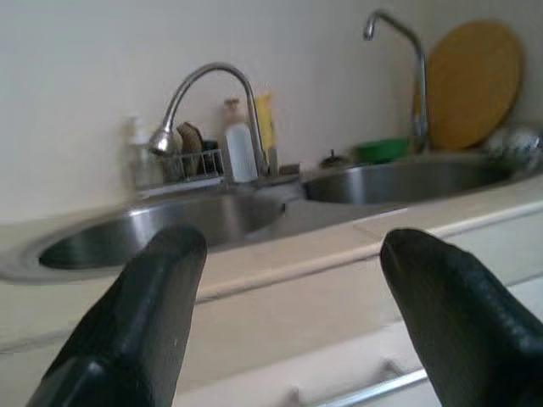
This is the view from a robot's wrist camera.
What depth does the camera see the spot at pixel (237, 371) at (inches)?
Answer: 12.2 in
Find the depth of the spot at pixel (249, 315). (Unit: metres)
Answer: 0.300 m
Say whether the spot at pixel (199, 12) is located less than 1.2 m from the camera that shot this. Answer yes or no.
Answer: yes
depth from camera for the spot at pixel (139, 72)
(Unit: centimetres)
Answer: 77.4 cm
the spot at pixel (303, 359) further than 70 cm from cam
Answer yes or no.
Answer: no
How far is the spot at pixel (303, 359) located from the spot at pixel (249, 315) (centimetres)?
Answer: 7.4 cm
